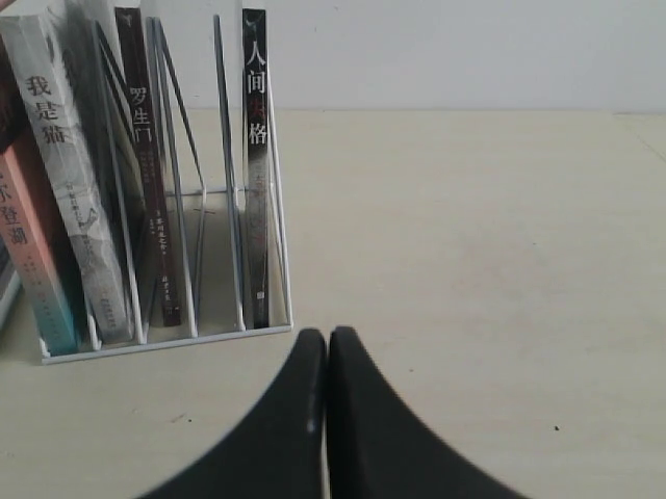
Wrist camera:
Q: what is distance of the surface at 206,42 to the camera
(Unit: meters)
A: 0.625 meters.
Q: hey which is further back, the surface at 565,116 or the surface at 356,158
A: The surface at 565,116.
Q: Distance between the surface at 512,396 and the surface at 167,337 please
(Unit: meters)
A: 0.228 meters.
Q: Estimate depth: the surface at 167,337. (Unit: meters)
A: 0.352 meters.
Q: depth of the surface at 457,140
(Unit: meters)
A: 0.601 meters.
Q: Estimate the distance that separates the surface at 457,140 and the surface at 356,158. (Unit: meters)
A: 0.127 meters.
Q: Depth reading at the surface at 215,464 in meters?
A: 0.066 meters.
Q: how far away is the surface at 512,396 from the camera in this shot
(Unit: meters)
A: 0.317 meters.
